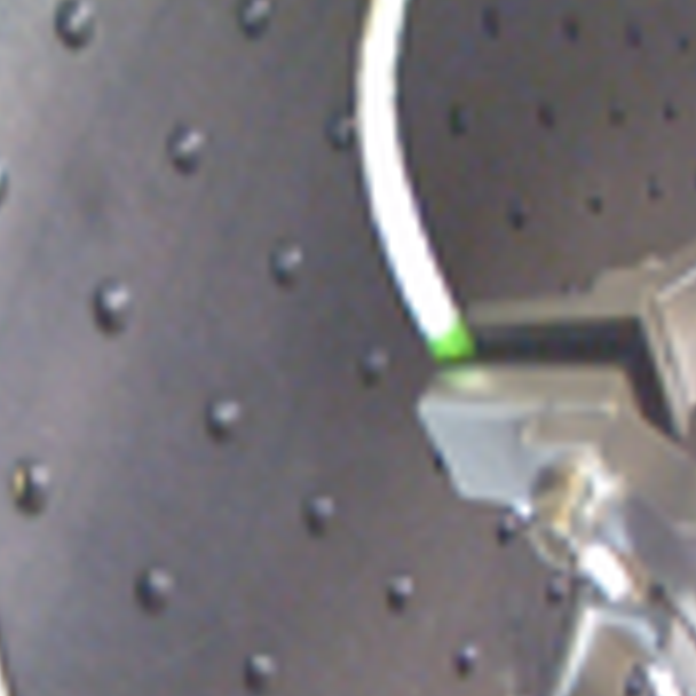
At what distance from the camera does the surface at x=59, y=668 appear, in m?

That's 0.117 m.

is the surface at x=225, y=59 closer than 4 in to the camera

no

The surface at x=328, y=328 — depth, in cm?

About 15.4 cm from the camera.

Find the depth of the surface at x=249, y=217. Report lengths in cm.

Close to 14.4 cm.

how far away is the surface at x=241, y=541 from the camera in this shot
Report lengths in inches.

Close to 5.5 in.

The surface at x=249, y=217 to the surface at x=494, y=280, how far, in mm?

About 65 mm, straight-line.

